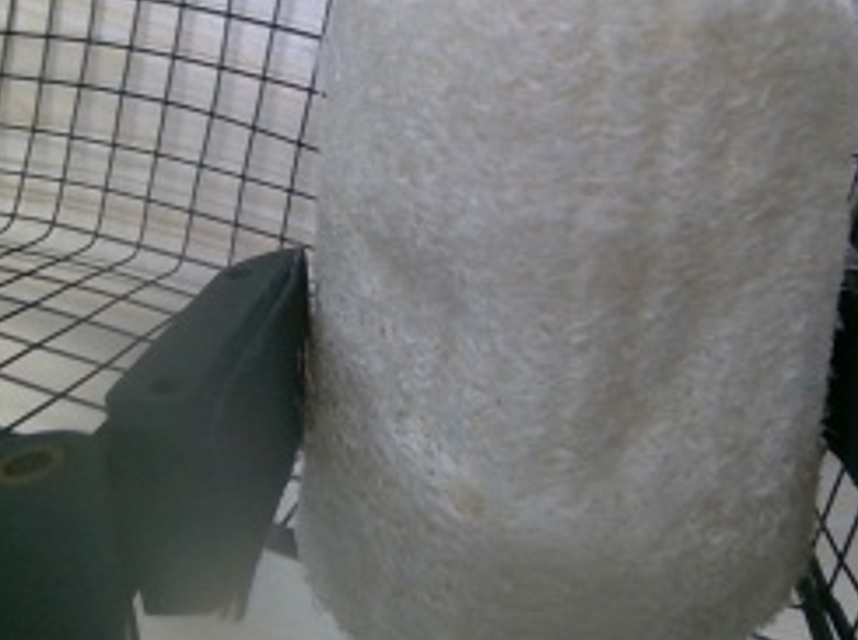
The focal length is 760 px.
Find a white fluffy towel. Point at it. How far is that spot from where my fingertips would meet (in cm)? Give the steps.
Where the fingertips would meet: pixel (549, 295), depth: about 11.2 cm
White fluffy towel: pixel (597, 89), depth: about 6.6 cm
Forward = object depth - fingertip depth = 6.6 - 11.2 = -4.6 cm
Right of the fingertips: about 0.0 cm
Down from the fingertips: about -2.0 cm
Straight-line distance = sqrt(forward^2 + right^2 + down^2) = sqrt((-4.6)^2 + 0.0^2 + (-2.0)^2) = 5.0 cm
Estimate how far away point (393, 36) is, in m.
0.07
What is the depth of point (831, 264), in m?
0.08
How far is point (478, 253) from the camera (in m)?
0.07
